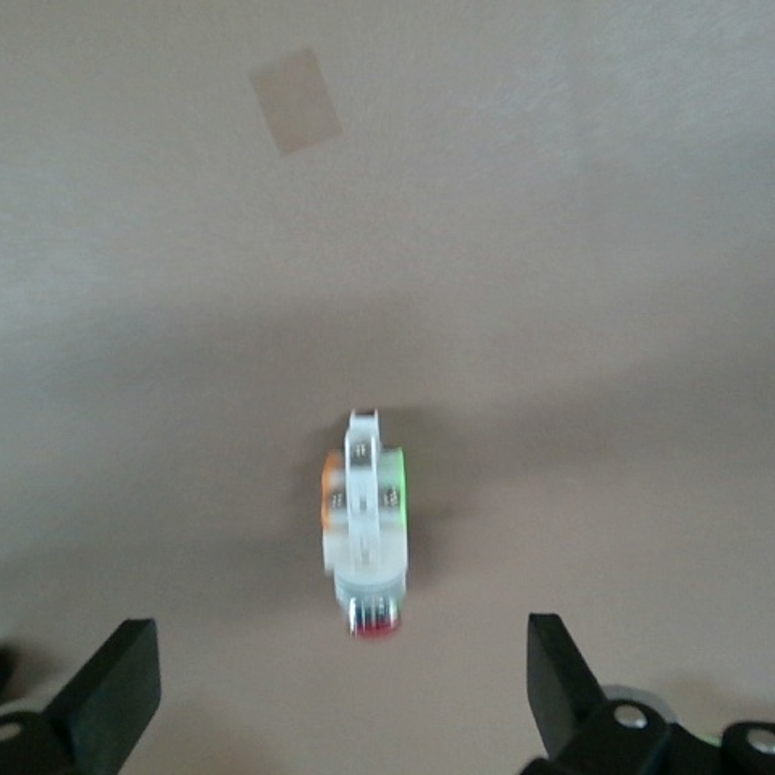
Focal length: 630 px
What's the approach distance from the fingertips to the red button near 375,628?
0.068 m more.
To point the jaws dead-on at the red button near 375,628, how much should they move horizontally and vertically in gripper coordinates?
The gripper should go 0.006 m to the right and 0.032 m down.
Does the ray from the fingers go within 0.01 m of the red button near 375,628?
No.
